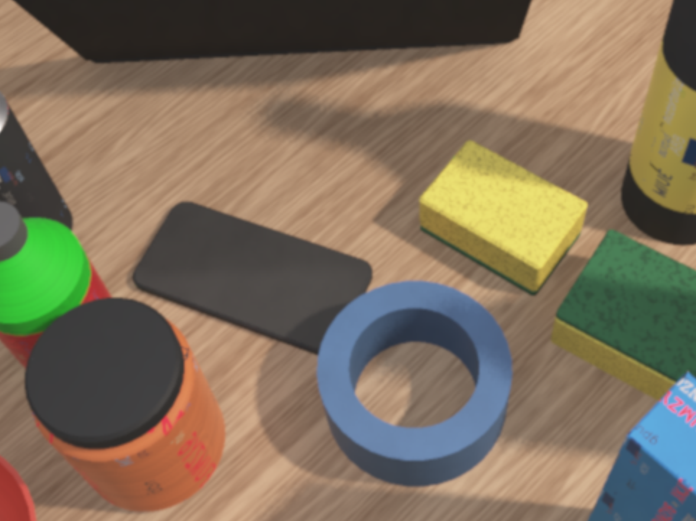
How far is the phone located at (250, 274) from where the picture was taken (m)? 0.67 meters
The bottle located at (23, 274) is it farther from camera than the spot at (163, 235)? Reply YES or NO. NO
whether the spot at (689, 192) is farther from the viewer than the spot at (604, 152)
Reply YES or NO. NO
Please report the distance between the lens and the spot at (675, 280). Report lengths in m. 0.61 meters
